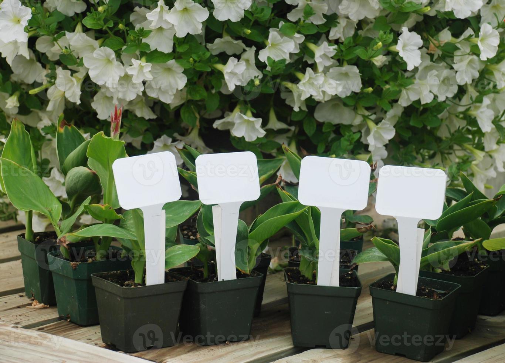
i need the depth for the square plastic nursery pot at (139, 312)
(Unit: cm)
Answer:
Looks like 99.2 cm.
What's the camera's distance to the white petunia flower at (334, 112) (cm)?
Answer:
About 135.0 cm.
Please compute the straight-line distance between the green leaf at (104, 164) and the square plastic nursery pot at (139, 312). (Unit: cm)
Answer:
That's roughly 19.0 cm.
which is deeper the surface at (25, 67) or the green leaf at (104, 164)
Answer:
It's the surface at (25, 67).
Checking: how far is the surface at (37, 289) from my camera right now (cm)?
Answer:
Approximately 115.7 cm.
